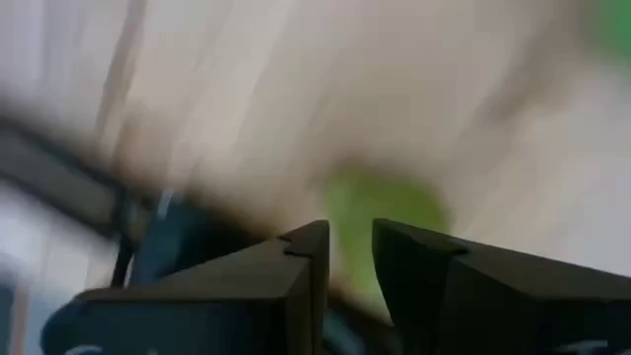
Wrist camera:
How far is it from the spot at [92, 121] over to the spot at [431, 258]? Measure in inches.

approx. 11.6 in

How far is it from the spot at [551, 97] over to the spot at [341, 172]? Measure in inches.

approx. 5.7 in

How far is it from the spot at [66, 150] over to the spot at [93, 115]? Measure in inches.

approx. 1.8 in

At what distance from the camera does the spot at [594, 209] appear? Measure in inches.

approx. 8.7 in

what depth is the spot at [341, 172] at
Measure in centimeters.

approx. 24.1 cm

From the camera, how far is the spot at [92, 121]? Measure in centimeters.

approx. 26.3 cm

